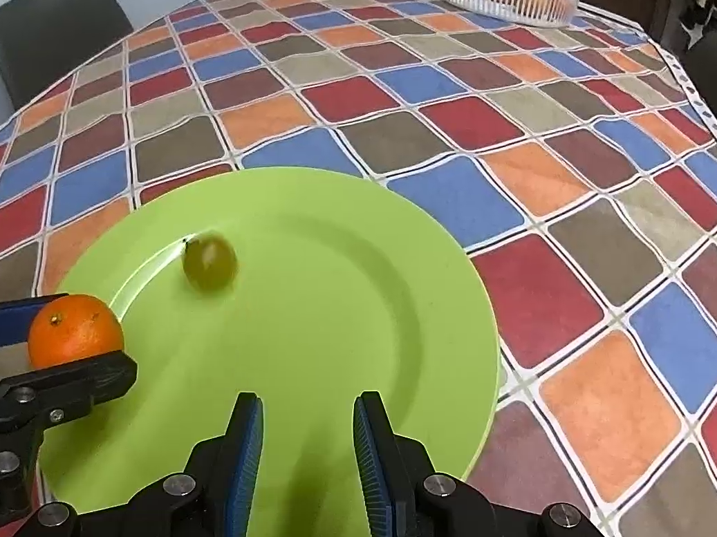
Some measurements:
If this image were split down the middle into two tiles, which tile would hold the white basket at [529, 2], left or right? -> right
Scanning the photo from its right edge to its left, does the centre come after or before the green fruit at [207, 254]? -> before
